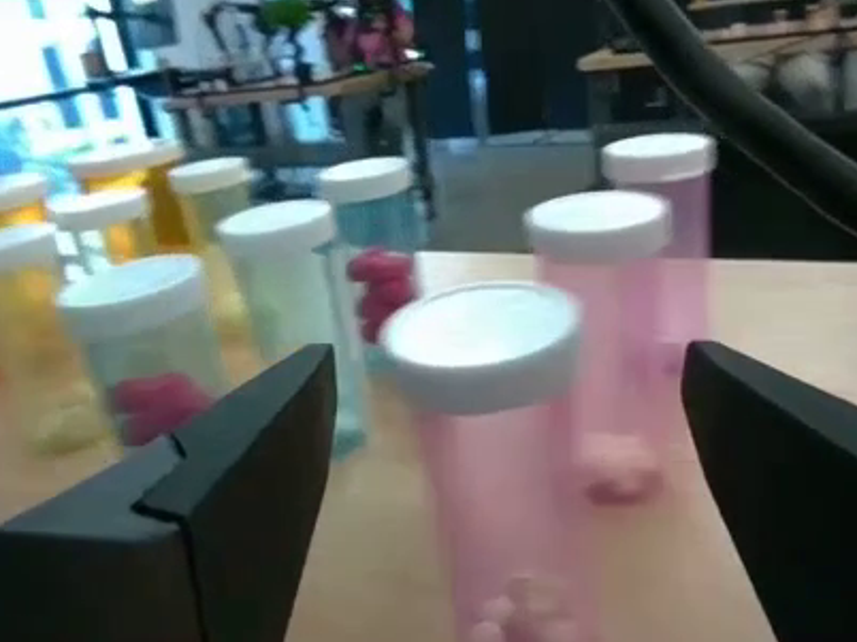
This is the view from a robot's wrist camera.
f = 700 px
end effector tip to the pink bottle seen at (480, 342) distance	11 mm
